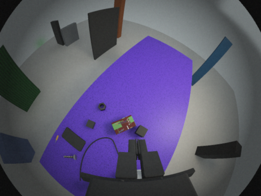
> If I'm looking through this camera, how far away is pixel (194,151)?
Somewhere near 1234mm.
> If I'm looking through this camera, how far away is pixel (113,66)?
Somewhere near 628mm.
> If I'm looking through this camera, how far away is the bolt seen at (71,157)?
Somewhere near 322mm.
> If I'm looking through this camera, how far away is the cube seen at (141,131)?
Somewhere near 415mm.
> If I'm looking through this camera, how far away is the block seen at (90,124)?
Somewhere near 412mm.
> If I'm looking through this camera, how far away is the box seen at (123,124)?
Somewhere near 417mm.
